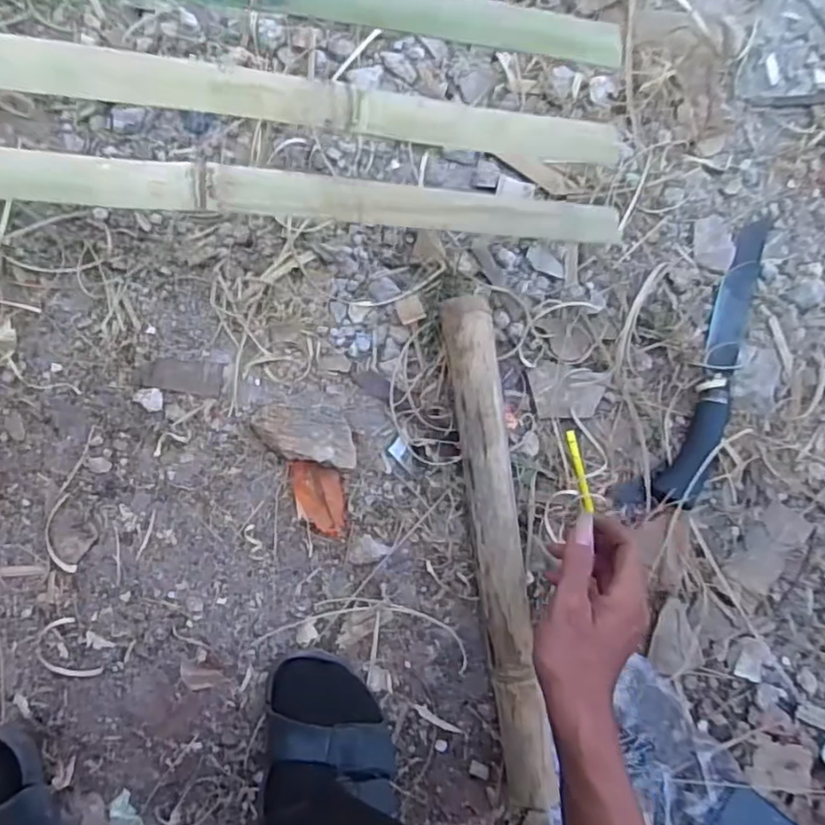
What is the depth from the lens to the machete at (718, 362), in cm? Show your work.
Opposite edges: (771, 220), (670, 505)
True span parallel to the image plane ≈ 28.3 cm
Apparent span = √((771 - 670)² + (505 - 220)²) = 302 px
Focal length ≈ 620 px
Distance from the camera = focal length · true span / apparent span = 620 · 28.3 / 302 = 58.1 cm
